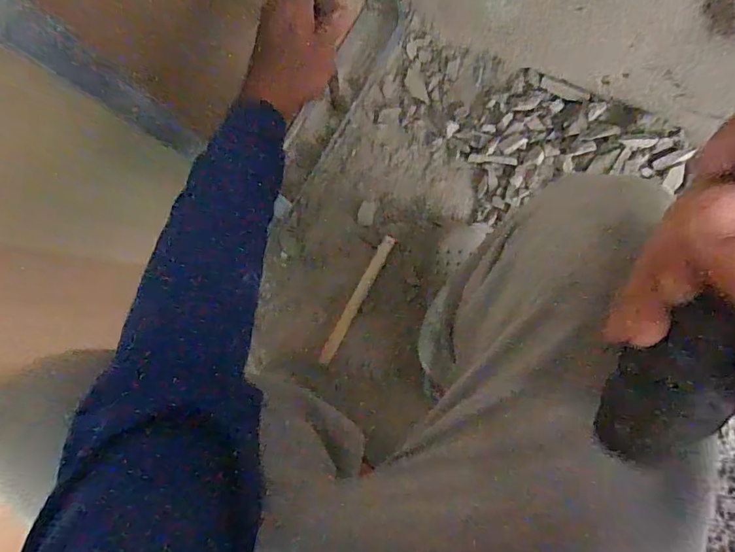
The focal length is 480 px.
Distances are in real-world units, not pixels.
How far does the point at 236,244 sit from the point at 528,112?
567mm

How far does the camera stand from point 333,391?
0.793 meters

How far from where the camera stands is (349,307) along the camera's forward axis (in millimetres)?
804

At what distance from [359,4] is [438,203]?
0.339m

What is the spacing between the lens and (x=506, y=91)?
0.778 meters

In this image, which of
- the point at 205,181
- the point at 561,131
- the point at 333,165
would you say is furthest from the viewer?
the point at 333,165

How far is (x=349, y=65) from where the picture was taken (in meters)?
0.817

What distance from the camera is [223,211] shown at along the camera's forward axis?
0.391m

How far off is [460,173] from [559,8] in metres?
0.269

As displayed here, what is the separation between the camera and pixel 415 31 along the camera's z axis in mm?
812

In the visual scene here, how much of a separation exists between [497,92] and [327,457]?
62.0 centimetres

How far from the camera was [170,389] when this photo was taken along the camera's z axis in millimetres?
305

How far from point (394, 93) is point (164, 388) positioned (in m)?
0.671

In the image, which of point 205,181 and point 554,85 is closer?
point 205,181

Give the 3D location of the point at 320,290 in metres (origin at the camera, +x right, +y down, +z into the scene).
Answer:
(-0.079, 0.025, 0.814)

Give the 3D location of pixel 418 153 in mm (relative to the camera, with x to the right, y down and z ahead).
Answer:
(85, -206, 805)

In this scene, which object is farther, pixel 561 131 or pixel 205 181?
pixel 561 131

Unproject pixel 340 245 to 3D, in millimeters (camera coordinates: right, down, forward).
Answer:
(-46, -52, 816)

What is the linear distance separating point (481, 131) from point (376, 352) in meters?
0.405

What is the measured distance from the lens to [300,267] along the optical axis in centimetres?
82.4

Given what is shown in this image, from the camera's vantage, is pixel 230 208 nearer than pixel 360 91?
Yes

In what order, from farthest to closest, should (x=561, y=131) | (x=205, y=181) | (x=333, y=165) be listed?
(x=333, y=165) > (x=561, y=131) > (x=205, y=181)

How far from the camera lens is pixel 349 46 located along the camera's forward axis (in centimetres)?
81.5
